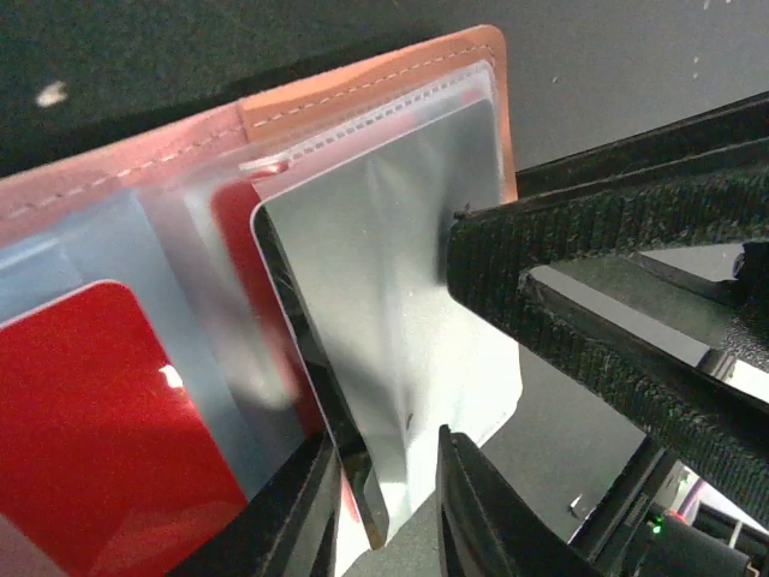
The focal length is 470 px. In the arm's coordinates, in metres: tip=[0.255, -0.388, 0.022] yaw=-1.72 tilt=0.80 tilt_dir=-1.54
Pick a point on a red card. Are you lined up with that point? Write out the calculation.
Red card: pixel (118, 483)
Spot straight below the gripper: (388, 455)
Error right in the image ≈ -0.046 m
Error up in the image ≈ 0.017 m (as if seen from straight overhead; perspective puts the point's pixel below the landing spot)
Image right, in the arm's axes = (cos(yaw), sin(yaw)) = (cos(-1.72), sin(-1.72)) = (-0.149, -0.989)
Image up, in the arm's axes = (-sin(yaw), cos(yaw)) = (0.989, -0.149)
Move = error right × image right + error up × image up = -0.046 × (-0.149, -0.989) + 0.017 × (0.989, -0.149) = (0.024, 0.043) m
New position = tip + move = (0.255, -0.388) + (0.024, 0.043) = (0.279, -0.345) m
Length of the move = √(0.024² + 0.043²) = 0.049 m
Lined up (within 0.02 m)? 0.049 ≥ 0.02, so no
